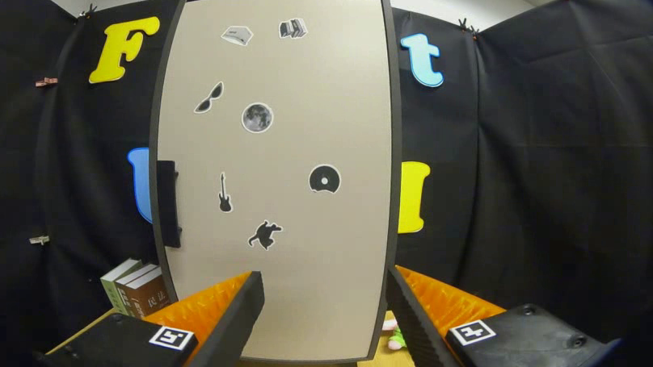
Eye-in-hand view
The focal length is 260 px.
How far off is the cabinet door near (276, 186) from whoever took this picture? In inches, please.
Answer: The camera is 14.0 inches from the cabinet door near (276, 186).
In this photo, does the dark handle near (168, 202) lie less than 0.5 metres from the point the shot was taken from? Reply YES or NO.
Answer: YES
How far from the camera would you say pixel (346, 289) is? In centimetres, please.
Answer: That's 38.3 centimetres.
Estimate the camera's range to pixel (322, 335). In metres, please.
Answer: Maybe 0.394 metres.
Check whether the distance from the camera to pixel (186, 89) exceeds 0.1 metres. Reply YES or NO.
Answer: YES
